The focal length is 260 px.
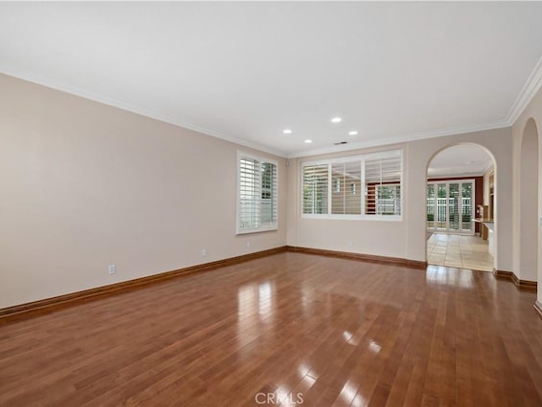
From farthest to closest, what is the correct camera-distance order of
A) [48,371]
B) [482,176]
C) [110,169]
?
1. [482,176]
2. [110,169]
3. [48,371]

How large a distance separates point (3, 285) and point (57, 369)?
160 centimetres

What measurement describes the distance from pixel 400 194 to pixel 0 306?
6.58 m

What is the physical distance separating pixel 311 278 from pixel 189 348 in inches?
104

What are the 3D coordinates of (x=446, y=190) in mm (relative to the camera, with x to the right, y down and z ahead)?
(8122, -599, 12612)

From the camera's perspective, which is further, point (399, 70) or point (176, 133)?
point (176, 133)

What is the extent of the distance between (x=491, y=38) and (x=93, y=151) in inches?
178

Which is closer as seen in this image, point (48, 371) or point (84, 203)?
point (48, 371)

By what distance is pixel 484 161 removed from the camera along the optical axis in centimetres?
925

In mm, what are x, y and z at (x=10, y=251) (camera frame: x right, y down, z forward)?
(-2850, 528, 2779)

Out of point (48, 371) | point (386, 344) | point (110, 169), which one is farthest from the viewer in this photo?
point (110, 169)

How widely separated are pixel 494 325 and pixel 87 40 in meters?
4.82

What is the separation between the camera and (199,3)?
1934 millimetres

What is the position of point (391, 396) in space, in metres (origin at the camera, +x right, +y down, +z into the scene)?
(0.76, 1.22, 1.69)

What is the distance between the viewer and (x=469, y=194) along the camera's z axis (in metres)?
12.1

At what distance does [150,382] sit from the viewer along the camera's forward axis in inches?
69.3

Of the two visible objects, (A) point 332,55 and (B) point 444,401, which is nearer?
(B) point 444,401

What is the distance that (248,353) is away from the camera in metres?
2.14

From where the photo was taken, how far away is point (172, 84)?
10.6 ft

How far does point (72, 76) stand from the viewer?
3.00m

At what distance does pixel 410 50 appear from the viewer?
2541mm

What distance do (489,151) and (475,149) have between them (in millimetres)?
2802

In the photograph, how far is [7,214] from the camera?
2.76 m
